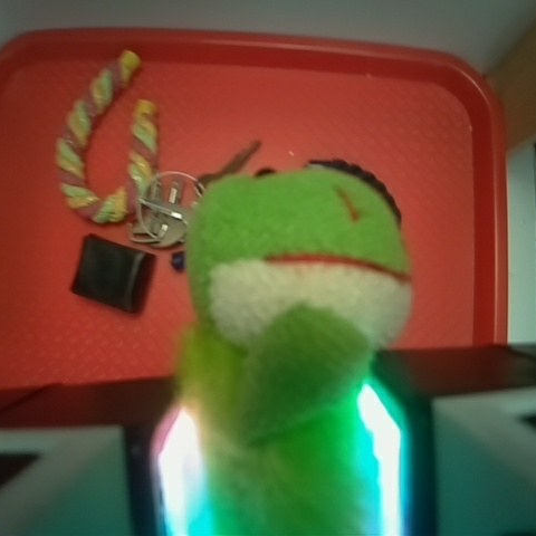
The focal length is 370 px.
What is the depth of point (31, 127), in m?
0.270
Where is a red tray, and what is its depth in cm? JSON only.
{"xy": [413, 116], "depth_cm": 28.0}
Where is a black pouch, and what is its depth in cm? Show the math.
Pixel: (113, 276)
Opposite edges: (79, 262), (147, 285)
Span in pixels = √((147 - 79)² + (285 - 262)²) = 72 px
Actual span ≈ 4.8 cm
Distance = focal length · actual span / span in pixels = 370 · 4.8 / 72 = 24.7 cm
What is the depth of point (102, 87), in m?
0.268
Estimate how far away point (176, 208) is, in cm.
26.0
